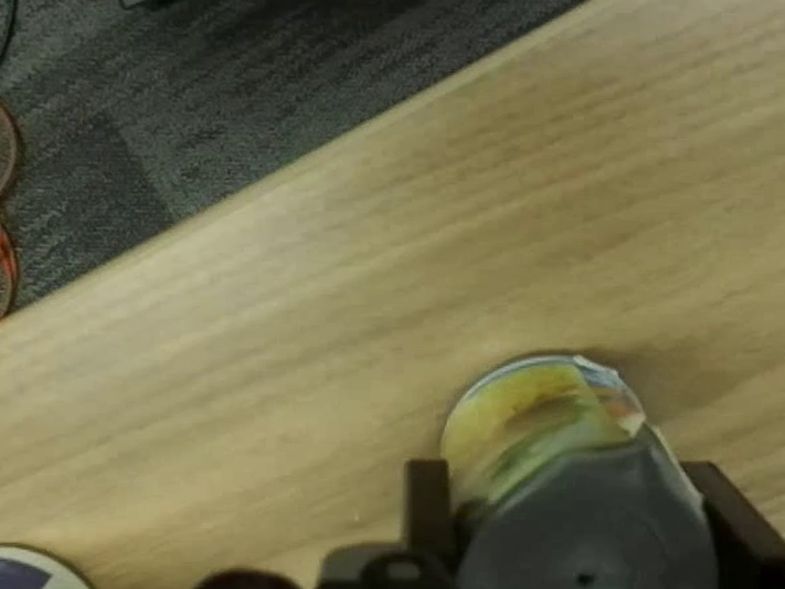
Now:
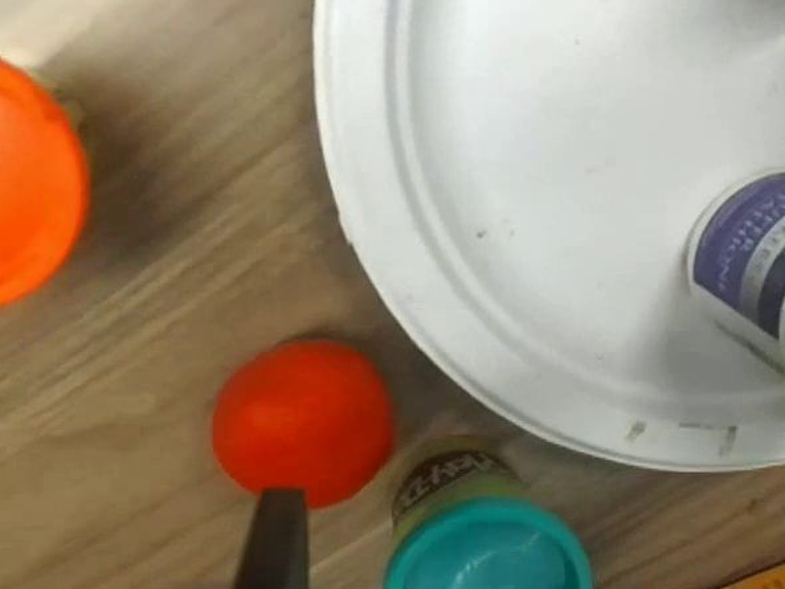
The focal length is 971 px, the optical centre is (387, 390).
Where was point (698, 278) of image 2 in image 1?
out of view
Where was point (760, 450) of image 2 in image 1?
out of view
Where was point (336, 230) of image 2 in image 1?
out of view
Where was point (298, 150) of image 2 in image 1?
out of view
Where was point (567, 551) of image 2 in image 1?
out of view
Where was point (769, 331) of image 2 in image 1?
out of view
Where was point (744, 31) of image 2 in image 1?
out of view
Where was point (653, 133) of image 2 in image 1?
out of view
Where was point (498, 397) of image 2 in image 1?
out of view
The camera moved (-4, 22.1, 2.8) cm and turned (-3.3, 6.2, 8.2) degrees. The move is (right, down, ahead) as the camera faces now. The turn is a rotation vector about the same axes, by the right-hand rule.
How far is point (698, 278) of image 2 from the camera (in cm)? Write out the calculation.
Match in image 1: out of view, so can't triangulate
Estimated depth ≈ 25.1 cm
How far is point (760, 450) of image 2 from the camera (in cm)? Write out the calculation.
Match in image 1: out of view, so can't triangulate
Estimated depth ≈ 26.3 cm
